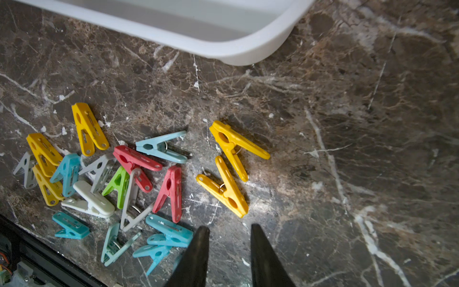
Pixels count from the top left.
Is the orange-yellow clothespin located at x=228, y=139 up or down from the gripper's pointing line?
up
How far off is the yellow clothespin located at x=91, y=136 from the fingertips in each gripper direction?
left 15.4 centimetres, up 1.4 centimetres and forward 9.8 centimetres
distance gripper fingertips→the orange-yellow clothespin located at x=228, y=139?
6.9 centimetres
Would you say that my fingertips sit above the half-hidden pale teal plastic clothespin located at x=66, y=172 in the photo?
no
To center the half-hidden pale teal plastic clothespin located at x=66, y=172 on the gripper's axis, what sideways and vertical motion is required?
left 20.4 centimetres and down 3.3 centimetres
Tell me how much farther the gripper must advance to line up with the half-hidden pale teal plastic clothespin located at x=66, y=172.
9.8 centimetres
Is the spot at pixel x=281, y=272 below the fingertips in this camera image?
yes
